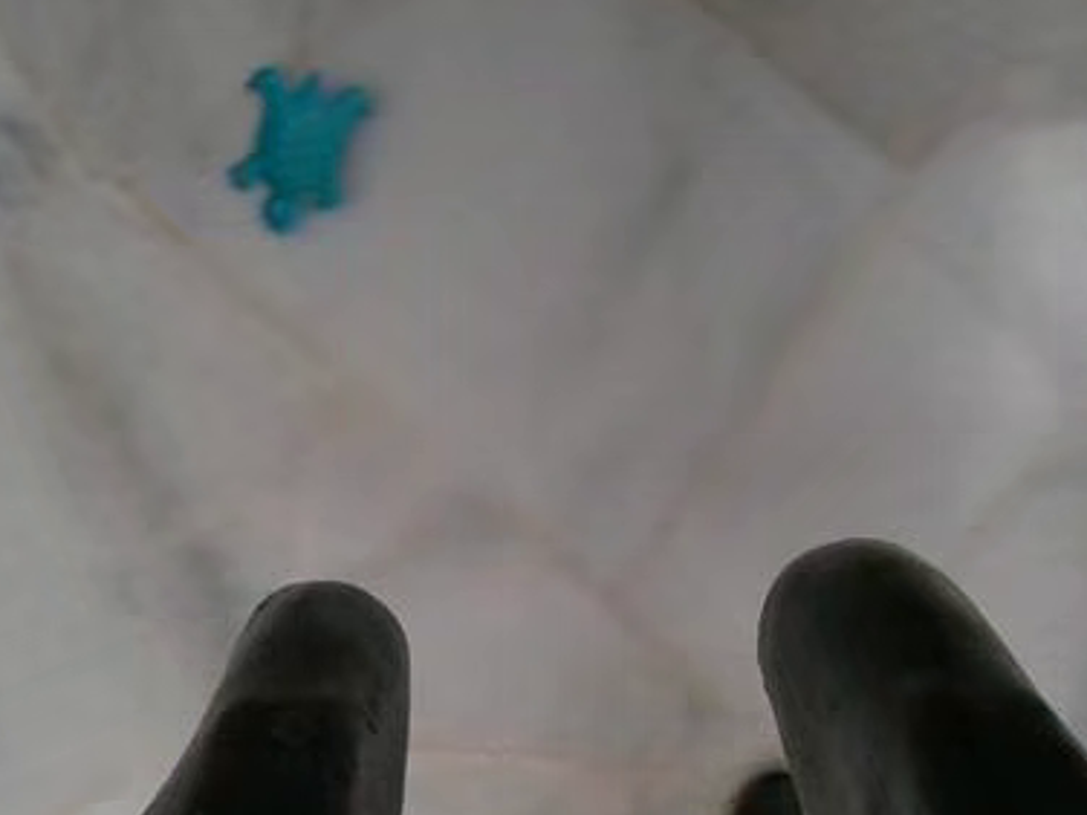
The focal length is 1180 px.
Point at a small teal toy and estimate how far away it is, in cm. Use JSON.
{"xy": [307, 122], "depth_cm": 70.1}
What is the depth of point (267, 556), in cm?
68.7
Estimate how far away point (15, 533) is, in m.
0.70
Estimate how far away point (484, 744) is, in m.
0.67
